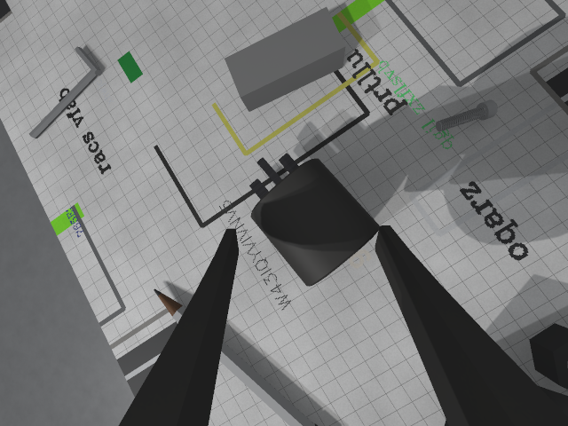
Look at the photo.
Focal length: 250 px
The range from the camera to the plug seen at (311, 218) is 10.7 centimetres.
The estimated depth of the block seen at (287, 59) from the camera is 14.0 centimetres.
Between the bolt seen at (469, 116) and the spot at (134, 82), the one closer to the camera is the bolt seen at (469, 116).
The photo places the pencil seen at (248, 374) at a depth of 13.9 centimetres.
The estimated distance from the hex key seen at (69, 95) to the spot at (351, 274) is 22.6 centimetres.
